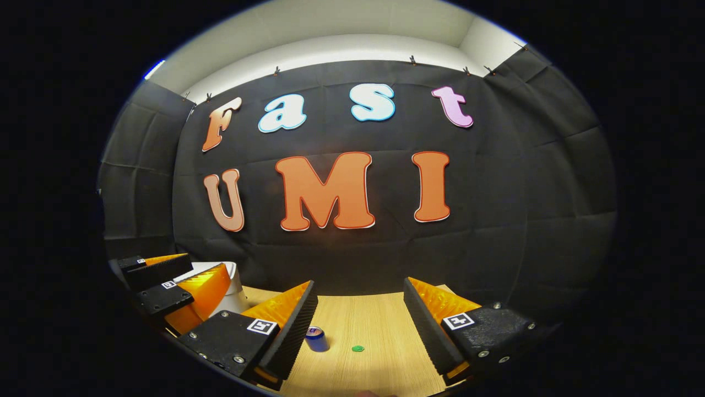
**Compute the depth difference, the spot at pixel column 238, row 221 minus the bin at column 236, row 295.**
29.5 cm

**Please report the distance between the lens and the spot at pixel column 433, row 290.**
10.6 cm

**how far is the spot at pixel column 331, row 250 from the bin at column 236, row 295 in real life**
39.3 cm

